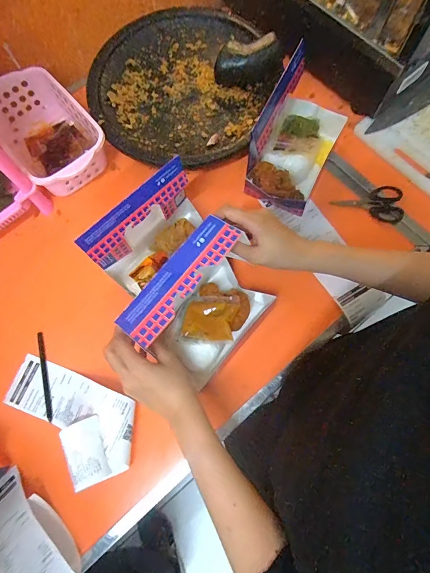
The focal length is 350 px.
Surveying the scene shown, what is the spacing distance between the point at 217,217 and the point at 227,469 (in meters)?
0.28

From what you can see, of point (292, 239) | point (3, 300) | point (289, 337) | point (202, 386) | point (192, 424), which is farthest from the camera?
point (3, 300)

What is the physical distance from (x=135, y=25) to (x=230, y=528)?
82.0 cm

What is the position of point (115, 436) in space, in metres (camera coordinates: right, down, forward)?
(-0.135, 0.205, 0.474)

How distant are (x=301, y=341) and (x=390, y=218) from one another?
25.9 cm

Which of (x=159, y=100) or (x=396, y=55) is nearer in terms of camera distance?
(x=396, y=55)

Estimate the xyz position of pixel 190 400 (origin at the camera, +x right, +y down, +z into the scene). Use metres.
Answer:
(-0.029, 0.134, 0.406)

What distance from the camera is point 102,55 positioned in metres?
0.64

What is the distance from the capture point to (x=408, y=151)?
623 millimetres

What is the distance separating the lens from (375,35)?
1.778 feet

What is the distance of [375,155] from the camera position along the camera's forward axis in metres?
0.62

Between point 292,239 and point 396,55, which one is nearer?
point 292,239

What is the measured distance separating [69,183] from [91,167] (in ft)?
0.16

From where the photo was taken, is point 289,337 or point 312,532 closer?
point 312,532

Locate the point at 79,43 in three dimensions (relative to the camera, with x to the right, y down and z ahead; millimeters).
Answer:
(-294, -526, 743)

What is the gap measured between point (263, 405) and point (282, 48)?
591 mm

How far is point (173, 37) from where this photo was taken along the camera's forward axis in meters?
0.67

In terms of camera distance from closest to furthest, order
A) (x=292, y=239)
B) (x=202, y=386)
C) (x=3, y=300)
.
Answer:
(x=292, y=239), (x=202, y=386), (x=3, y=300)

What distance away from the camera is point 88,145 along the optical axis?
0.62 m

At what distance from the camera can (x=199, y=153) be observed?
58.4cm

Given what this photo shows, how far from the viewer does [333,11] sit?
1.856ft

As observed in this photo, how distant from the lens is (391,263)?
40.7cm

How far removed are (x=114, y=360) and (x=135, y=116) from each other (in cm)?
45.7
